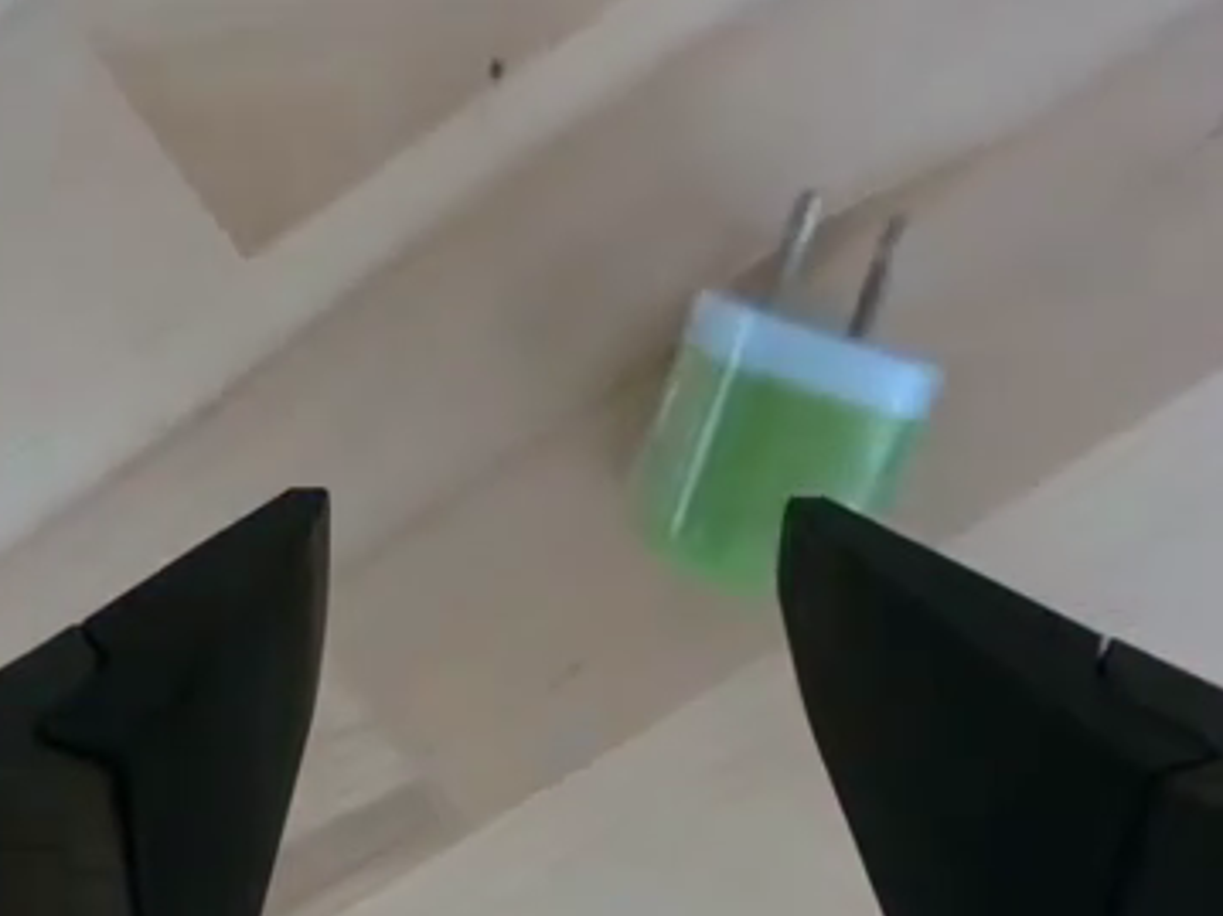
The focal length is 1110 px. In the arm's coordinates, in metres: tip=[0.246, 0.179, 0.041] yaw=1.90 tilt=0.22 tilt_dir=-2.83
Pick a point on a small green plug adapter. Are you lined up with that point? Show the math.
Small green plug adapter: at (788, 434)
Where the gripper would land: (518, 428)
Gap right in the picture ~ 0.035 m
Gap up in the picture ~ 0.002 m
Picture right, in the arm's axes = (cos(yaw), sin(yaw)) = (cos(1.90), sin(1.90)) = (-0.323, 0.946)
Picture up, in the arm's axes = (-sin(yaw), cos(yaw)) = (-0.946, -0.323)
Move = gap right * picture right + gap up * picture up = 0.035 * (-0.323, 0.946) + 0.002 * (-0.946, -0.323) = (-0.013, 0.032) m
Target = tip + move = (0.246, 0.179) + (-0.013, 0.032) = (0.233, 0.211) m
Distance to move = sqrt((-0.013)**2 + 0.032**2) = 0.035 m
Lined up (within 0.02 m)? 0.035 >= 0.02, so no
